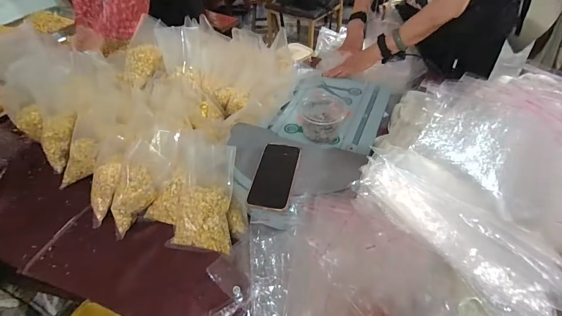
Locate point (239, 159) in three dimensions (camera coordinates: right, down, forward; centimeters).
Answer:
(-9.0, 0.3, 62.8)

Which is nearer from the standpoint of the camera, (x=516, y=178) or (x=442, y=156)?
(x=516, y=178)

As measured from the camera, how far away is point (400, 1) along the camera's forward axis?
3.103 ft

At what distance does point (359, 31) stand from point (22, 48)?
1.18 m

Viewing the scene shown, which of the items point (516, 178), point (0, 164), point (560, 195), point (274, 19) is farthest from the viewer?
point (274, 19)

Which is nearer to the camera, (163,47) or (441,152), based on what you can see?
(441,152)

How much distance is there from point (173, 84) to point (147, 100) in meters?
0.07

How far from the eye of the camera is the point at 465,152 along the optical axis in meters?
0.53

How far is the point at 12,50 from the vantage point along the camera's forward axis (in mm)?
1028

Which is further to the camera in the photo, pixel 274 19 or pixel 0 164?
pixel 274 19

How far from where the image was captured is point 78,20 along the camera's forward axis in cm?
97.5

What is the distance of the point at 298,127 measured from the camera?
0.74 m

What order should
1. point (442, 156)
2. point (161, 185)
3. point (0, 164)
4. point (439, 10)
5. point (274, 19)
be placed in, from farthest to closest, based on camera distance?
point (274, 19), point (0, 164), point (439, 10), point (161, 185), point (442, 156)

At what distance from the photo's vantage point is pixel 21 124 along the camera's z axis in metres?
0.76

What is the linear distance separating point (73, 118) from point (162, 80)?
0.24 meters

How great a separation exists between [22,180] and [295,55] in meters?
0.84

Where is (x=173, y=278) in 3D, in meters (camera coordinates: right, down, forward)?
(-0.214, 0.241, 0.586)

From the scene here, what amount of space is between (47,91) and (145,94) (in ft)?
0.84

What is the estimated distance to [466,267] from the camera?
37.7cm

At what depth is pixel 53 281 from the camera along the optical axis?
58.0cm

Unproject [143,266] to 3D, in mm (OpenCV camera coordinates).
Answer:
(-279, 220, 595)

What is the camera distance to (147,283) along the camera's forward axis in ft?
1.90

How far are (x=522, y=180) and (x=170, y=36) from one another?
33.01 inches
